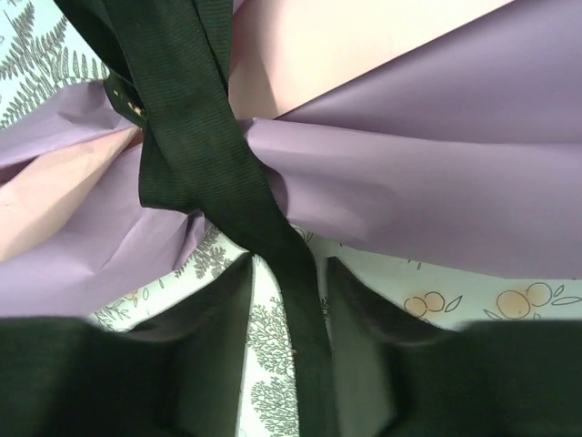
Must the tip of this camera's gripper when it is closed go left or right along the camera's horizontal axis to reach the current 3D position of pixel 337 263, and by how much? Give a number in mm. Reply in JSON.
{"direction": "right", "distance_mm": 18}

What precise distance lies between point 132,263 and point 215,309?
0.199 feet

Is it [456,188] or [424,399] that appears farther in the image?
[456,188]

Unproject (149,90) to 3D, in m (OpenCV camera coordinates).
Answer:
(-0.041, -0.037, 0.103)

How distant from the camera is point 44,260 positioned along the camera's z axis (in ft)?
0.42

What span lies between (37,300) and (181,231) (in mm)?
68

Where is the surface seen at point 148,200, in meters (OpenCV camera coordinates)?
(-0.045, -0.005, 0.111)

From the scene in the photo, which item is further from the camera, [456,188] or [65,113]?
[65,113]

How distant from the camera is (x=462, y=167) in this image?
3.14 inches

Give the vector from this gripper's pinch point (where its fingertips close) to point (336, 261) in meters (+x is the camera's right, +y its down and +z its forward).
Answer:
(0.018, -0.003, -0.017)

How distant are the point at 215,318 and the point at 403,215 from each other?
0.174ft

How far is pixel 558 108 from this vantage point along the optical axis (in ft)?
0.28

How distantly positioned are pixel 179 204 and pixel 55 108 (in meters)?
0.06

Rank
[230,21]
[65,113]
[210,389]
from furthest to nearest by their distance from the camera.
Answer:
[65,113] → [230,21] → [210,389]

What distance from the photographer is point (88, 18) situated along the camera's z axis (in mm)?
106

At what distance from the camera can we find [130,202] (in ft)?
0.40

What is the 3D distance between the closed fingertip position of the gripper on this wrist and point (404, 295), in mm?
51

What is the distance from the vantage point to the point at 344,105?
0.10 metres

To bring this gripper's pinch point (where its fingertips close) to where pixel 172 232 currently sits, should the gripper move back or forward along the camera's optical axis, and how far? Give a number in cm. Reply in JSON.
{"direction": "back", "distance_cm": 2.6}

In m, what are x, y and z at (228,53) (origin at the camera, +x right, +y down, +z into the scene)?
(-0.017, -0.044, 0.096)

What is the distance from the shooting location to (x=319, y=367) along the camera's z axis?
164mm

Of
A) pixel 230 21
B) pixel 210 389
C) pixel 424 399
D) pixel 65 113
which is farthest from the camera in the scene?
pixel 65 113

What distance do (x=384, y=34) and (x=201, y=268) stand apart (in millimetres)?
129

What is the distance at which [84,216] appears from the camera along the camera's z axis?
126 millimetres

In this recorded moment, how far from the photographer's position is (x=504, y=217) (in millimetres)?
82

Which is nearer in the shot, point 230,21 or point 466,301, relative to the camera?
point 230,21

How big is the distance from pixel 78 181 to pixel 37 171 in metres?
0.02
